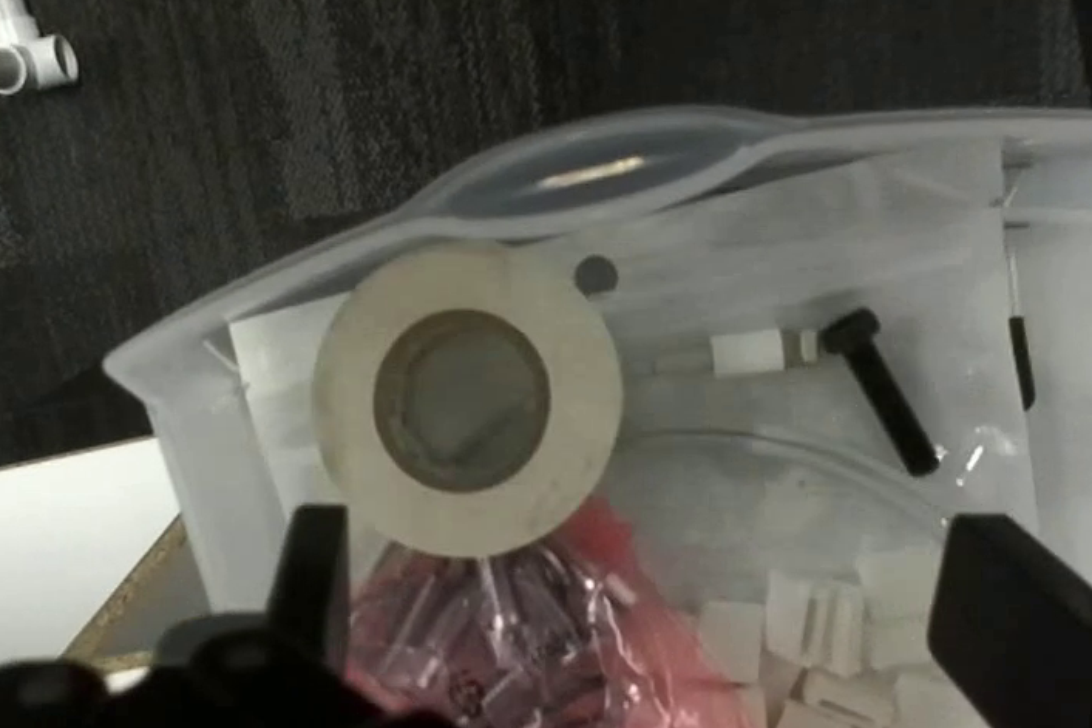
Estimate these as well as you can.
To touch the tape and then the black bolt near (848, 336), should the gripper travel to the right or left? Right.
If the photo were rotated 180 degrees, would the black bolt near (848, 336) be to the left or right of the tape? Left.
